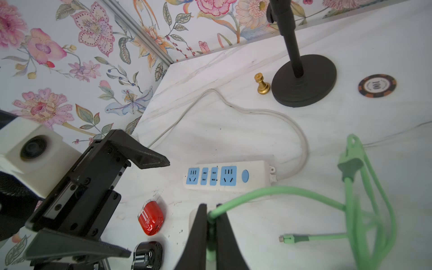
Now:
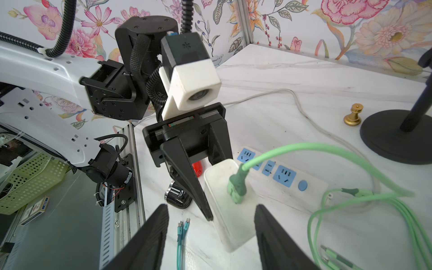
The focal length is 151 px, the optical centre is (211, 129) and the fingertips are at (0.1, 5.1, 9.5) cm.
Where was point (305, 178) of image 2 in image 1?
[245, 166]
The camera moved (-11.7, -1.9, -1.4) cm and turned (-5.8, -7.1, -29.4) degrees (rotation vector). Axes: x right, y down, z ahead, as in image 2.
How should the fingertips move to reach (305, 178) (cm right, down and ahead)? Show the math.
Match in image 1: (245, 166)
Lens distortion: small
Corrected for the turn = (245, 166) rotated by (5.8, 7.1, 29.4) degrees = (244, 168)
Shift in x = 244 - 305 = -61 px
Pixels from centre = 244 - 211 = 33 px
Depth = (focal length * move right - pixels from centre * move ahead) / shift = (151 * (-11.7) - 33 * (-1.4)) / (-61) = (-1766.7 - (-46.2)) / (-61) = -1720.5 / (-61) = 28.2 cm
Right of the camera ~ 17.7 cm
Down from the camera ~ 8.5 cm
From the fingertips = (right, down, depth) - fingertips = (17.7, 8.5, 28.2) - (0.1, 5.1, 9.5) = (17.6, 3.4, 18.7) cm
Between the fingers? no
